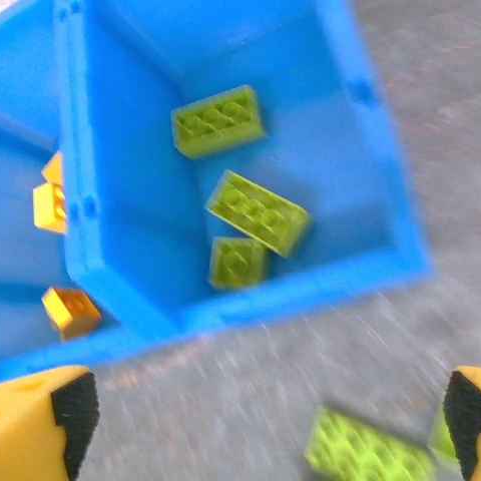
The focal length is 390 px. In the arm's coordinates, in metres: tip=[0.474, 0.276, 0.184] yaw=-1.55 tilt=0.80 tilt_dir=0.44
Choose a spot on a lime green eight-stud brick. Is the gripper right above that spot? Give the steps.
Lime green eight-stud brick: at (347, 450)
Going straight down, the gripper lands at: (373, 358)
Error right in the image ≈ -0.017 m
Error up in the image ≈ -0.051 m
Image right, in the arm's axes = (cos(yaw), sin(yaw)) = (cos(-1.55), sin(-1.55)) = (0.021, -1.000)
Image up, in the arm's axes = (-sin(yaw), cos(yaw)) = (1.000, 0.021)
Move = error right * image right + error up * image up = -0.017 * (0.021, -1.000) + (-0.051) * (1.000, 0.021) = (-0.051, 0.016) m
Target = tip + move = (0.474, 0.276) + (-0.051, 0.016) = (0.423, 0.292) m
Distance to move = sqrt((-0.051)^2 + 0.016^2) = 0.053 m
Lined up (within 0.02 m)? 0.053 >= 0.02, so no
